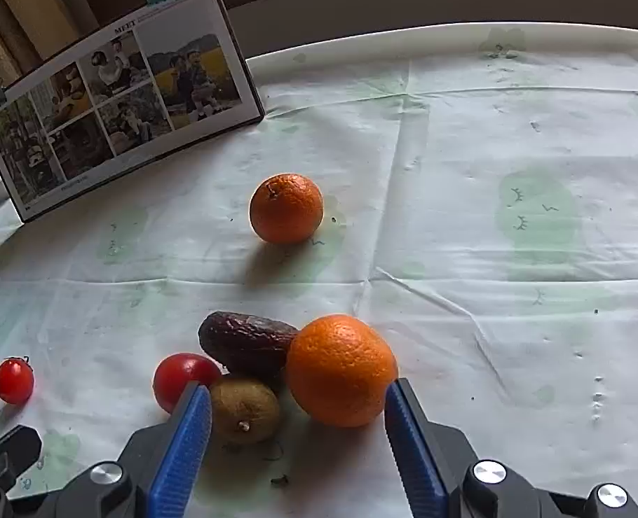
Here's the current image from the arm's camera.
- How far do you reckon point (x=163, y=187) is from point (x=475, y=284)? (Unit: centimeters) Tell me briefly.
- Measured in 3D, the distance from point (x=163, y=187) to point (x=475, y=284) is 25.3 cm.
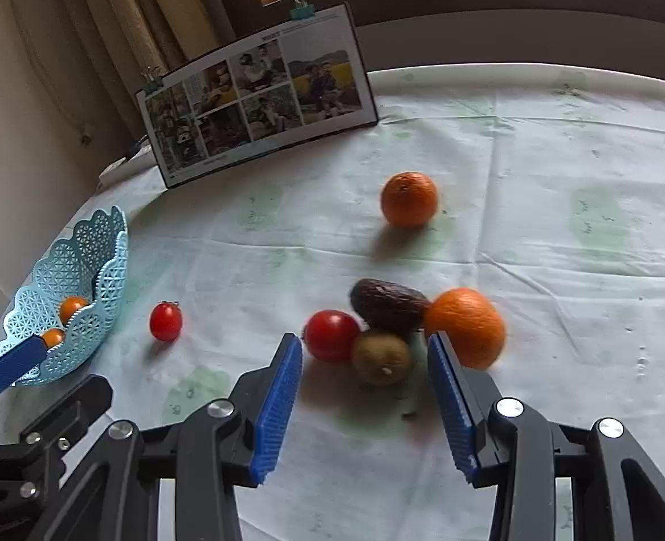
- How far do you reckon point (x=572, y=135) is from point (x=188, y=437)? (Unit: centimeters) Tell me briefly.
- Measured in 3D, the distance from point (x=572, y=135) to point (x=188, y=437) is 33.2 cm.
